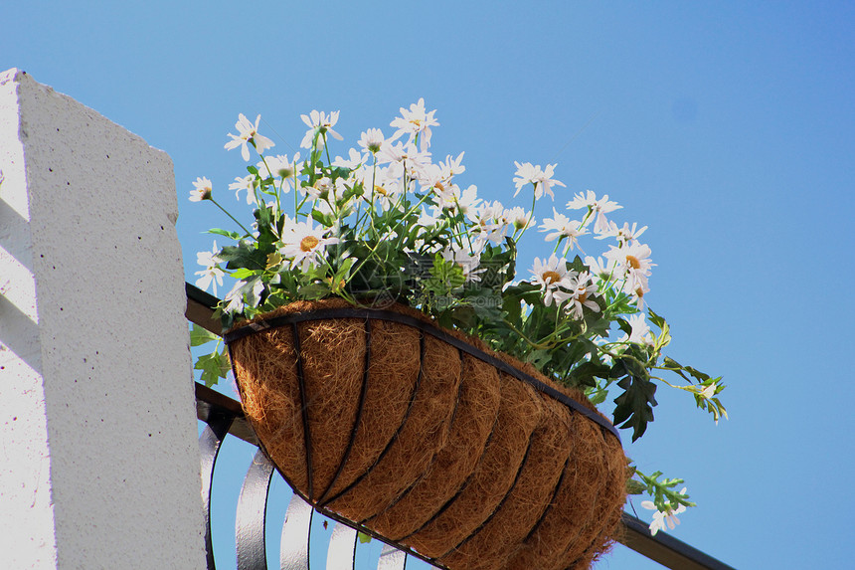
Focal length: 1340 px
### Which sits closer to the camera, the green leaf at [633, 396] or the white daisy flower at [304, 244], in this frame?
The white daisy flower.

### What's the distance from my viewpoint to the coconut fiber lining, in m?
1.57 m.

### Is pixel [272, 407] nearer than 0.7 m to the camera or not?
No.

### How much farther off is pixel [426, 447] than pixel [88, 347], in m?
0.23 m.

### Work out how far pixel [6, 441] is from the camera's viewpoint. Measure in m.
1.29 m.

